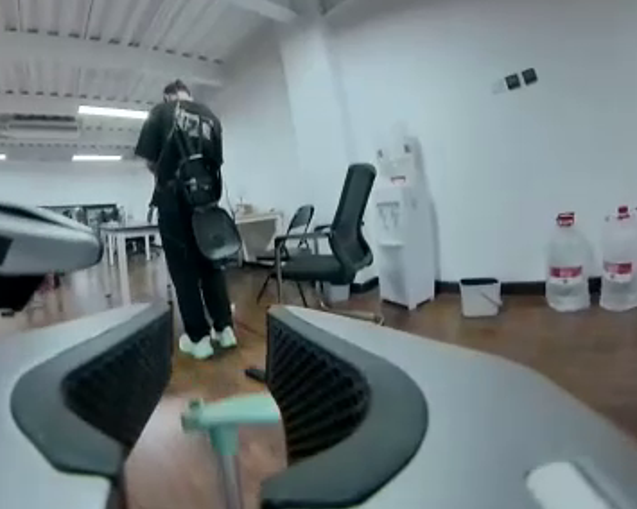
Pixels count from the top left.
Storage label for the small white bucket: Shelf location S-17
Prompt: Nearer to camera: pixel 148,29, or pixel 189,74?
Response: Pixel 148,29.

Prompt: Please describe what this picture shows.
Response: Seen between the two dark-padded jaws of a gripper, a room with white walls and a brown floor contains a standing person dressed in black, a dark chair, a white water dispenser and large clear bottles, with a pale green-headed object in the foreground.

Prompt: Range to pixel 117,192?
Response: 3.85 m.

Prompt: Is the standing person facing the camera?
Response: No, they are not.

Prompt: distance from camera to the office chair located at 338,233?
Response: 1.41 m.

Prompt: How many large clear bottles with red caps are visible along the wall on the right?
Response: Two bottles

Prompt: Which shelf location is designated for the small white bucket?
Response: The designated shelf location is S-17.

